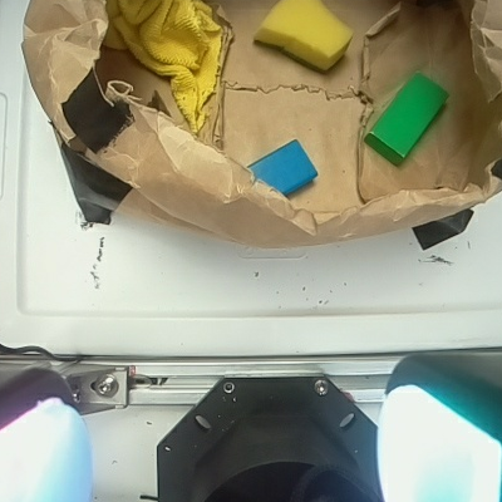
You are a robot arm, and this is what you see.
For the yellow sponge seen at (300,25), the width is forty millimetres.
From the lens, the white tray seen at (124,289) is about two hundred ninety millimetres away.
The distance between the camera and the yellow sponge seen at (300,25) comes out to two hundred seventy-seven millimetres.
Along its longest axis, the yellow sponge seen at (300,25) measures fifty-seven millimetres.
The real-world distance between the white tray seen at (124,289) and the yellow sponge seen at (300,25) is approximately two hundred eighteen millimetres.
